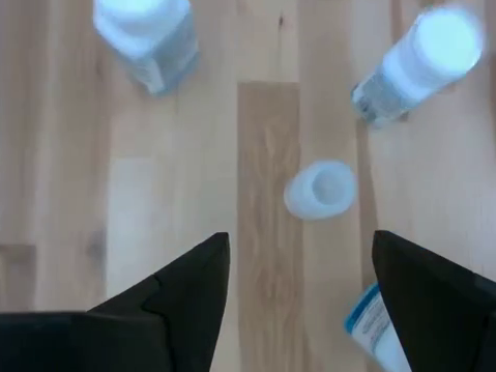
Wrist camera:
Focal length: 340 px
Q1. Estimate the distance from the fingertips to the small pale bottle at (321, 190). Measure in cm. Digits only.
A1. 9.3

